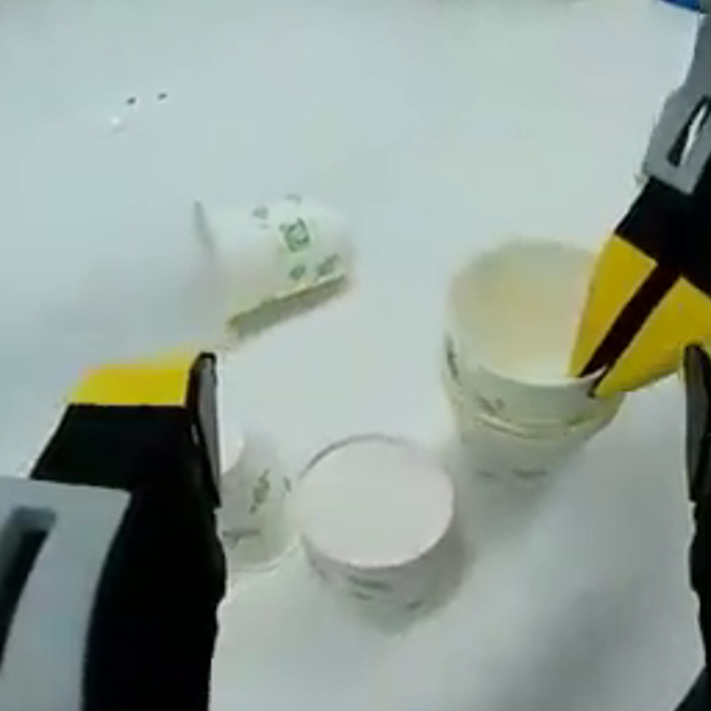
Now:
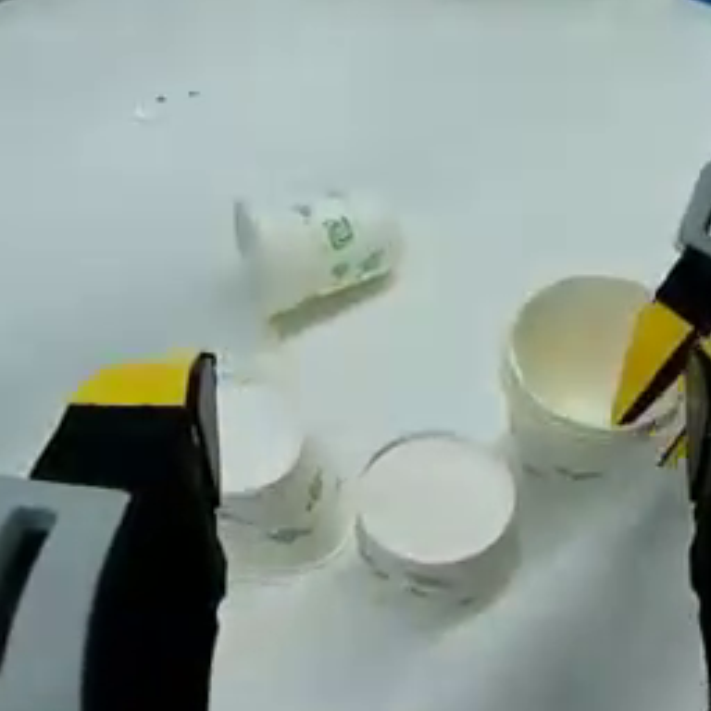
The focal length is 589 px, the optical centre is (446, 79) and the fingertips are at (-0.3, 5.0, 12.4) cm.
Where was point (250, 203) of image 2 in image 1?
[210, 205]
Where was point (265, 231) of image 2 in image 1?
[223, 234]
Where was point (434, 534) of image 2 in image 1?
[371, 539]
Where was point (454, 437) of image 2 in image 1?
[391, 440]
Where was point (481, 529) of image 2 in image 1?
[419, 533]
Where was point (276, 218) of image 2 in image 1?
[235, 221]
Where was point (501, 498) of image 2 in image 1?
[439, 502]
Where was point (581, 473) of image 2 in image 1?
[529, 471]
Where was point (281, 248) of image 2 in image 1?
[240, 251]
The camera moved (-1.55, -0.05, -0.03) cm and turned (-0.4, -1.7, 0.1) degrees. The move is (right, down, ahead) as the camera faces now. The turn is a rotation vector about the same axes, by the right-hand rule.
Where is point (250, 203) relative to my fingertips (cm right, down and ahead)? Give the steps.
In image 1: (210, 205)
Lens distortion: too large to triangulate
Depth by eye ~ 30.9 cm
Right of the camera ~ -10.9 cm
Down from the camera ~ 6.9 cm
Offset = (right, down, depth) - fingertips = (-10.9, 6.9, 30.9) - (-0.3, 5.0, 12.4) = (-10.6, 1.9, 18.5) cm
Between the fingers? no
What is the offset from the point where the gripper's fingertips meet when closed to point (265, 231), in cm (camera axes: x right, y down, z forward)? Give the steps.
In image 1: (223, 234)
Lens distortion: too large to triangulate
Depth by eye ~ 29.4 cm
Right of the camera ~ -9.6 cm
Down from the camera ~ 8.1 cm
Offset = (right, down, depth) - fingertips = (-9.6, 8.1, 29.4) - (-0.3, 5.0, 12.4) = (-9.3, 3.1, 17.0) cm
Between the fingers? no
